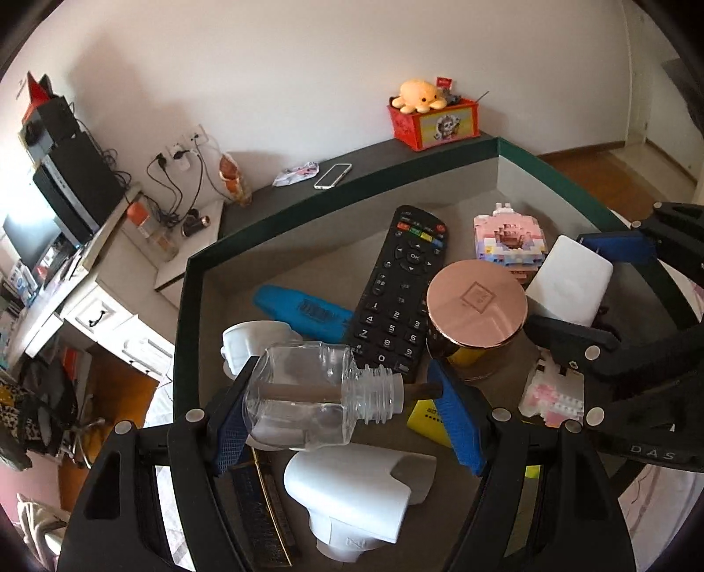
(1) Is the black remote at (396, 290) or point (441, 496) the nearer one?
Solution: point (441, 496)
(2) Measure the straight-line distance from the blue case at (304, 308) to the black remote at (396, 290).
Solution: 2.3 in
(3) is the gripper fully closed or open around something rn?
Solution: It's partly open, with its fingers on either side of a clear bottle.
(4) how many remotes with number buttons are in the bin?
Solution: There is one remote.
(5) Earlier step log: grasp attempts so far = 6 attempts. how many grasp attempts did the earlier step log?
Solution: It logged 6 attempts.
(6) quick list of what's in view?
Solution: Remote, clear bottle, jar with rose-gold lid, blue object, white objects, pink block models, orange plush, phone
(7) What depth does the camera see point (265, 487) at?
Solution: 4.3 in
